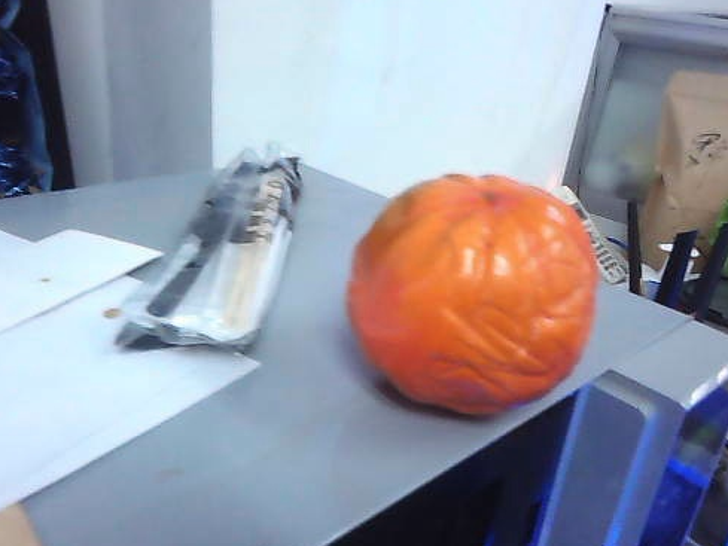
Measure the width of the orange from the image. (in m) Roughly is fine. Number only. Answer: 0.07
What is the distance between the camera and the wrapped chopstick packet (m)? Roughly is fine. Number only. Answer: 0.31
what is distance between the microwave at x=343, y=442 and the orange at x=472, y=295
(in m) Roughly is fine. Number only. Answer: 0.06
